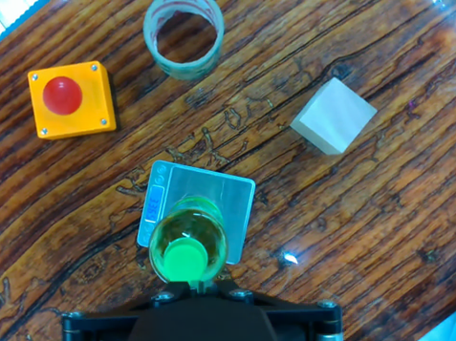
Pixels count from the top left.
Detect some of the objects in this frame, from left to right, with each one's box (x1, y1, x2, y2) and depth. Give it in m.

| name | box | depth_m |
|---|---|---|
| digital scale | [138, 160, 255, 265] | 0.517 |
| green bottle | [149, 197, 228, 284] | 0.305 |
| white cube | [291, 78, 377, 155] | 0.461 |

